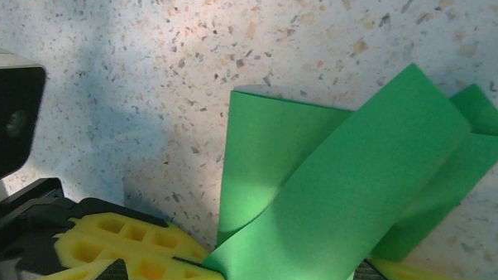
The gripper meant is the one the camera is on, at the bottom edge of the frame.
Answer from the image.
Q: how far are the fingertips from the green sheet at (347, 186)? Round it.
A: Roughly 4 centimeters
